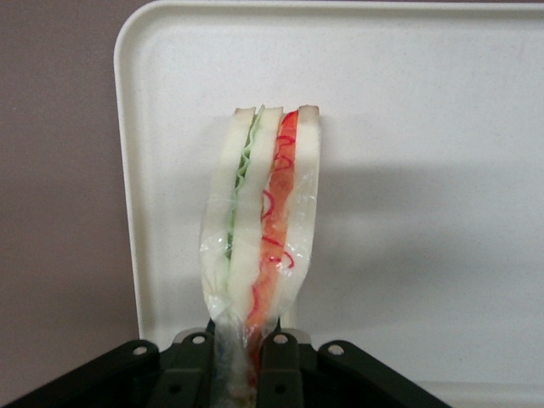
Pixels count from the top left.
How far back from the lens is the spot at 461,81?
0.193 m
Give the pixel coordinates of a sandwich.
264,213
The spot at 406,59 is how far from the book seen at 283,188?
Can't see any book
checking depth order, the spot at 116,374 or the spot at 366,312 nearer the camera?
The spot at 116,374
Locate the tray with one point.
408,111
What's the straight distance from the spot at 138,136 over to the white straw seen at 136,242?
Not in this picture
